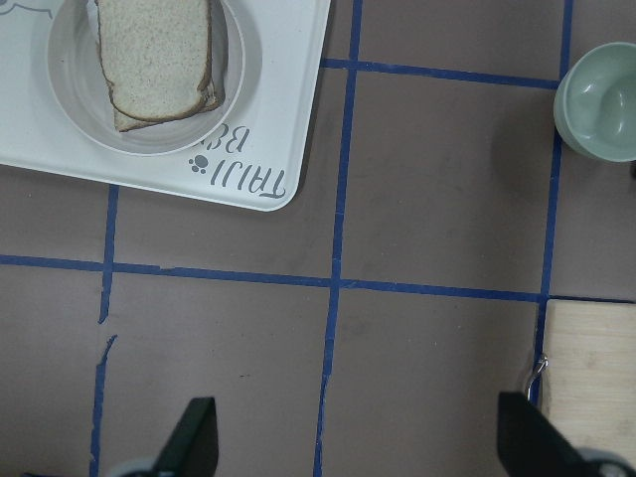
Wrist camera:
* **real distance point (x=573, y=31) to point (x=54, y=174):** 58 centimetres
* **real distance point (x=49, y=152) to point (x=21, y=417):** 29 centimetres
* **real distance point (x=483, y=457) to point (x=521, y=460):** 45 centimetres
